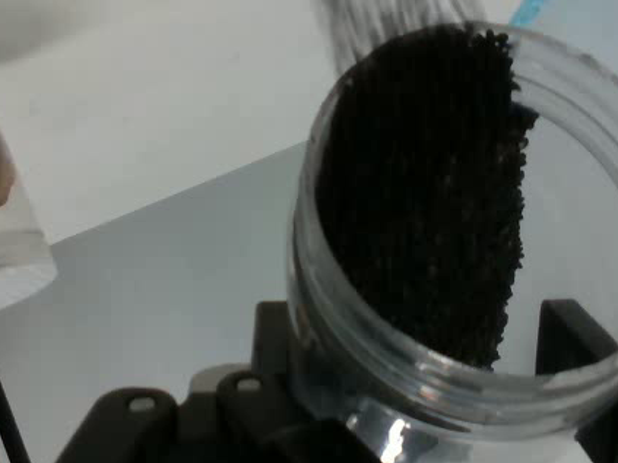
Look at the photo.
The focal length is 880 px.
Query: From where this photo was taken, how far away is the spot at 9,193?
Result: 37.3 cm
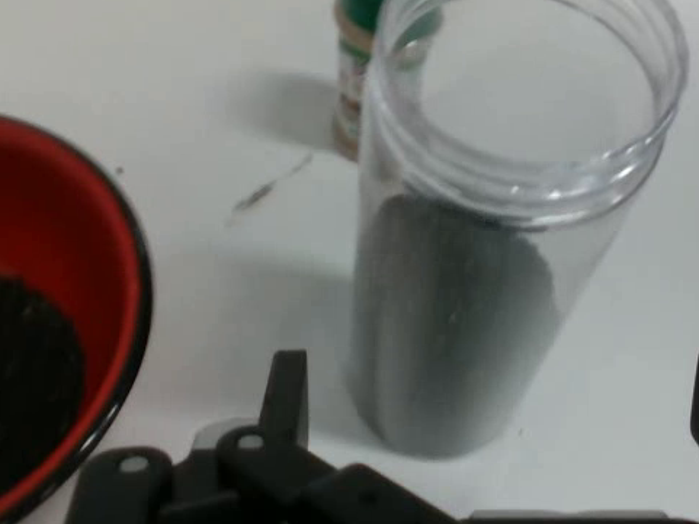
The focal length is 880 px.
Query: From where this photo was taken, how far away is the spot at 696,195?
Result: 36.5 cm
